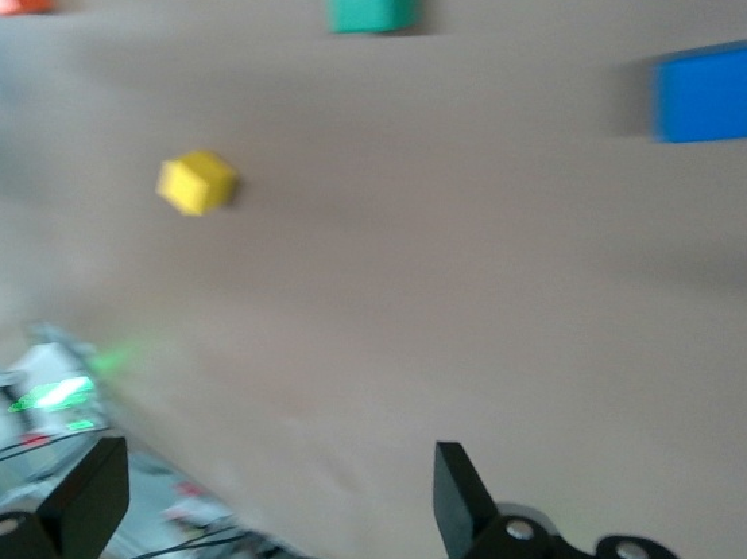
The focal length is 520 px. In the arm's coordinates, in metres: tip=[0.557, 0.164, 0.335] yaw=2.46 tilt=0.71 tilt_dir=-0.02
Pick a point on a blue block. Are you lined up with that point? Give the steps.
Blue block: pixel (701, 92)
Going straight down, the gripper lands at: (545, 157)
Gap right in the picture ≈ 0.084 m
Gap up in the picture ≈ 0.067 m
Picture right, in the arm's axes = (cos(yaw), sin(yaw)) = (cos(2.46), sin(2.46)) = (-0.777, 0.630)
Picture up, in the arm's axes = (-sin(yaw), cos(yaw)) = (-0.630, -0.777)
Move = gap right × picture right + gap up × picture up = 0.084 × (-0.777, 0.630) + 0.067 × (-0.630, -0.777) = (-0.107, 0.001) m
Target = tip + move = (0.557, 0.164) + (-0.107, 0.001) = (0.450, 0.165) m
Length of the move = √((-0.107)² + 0.001²) = 0.107 m
Lined up (within 0.02 m)? 0.107 ≥ 0.02, so no
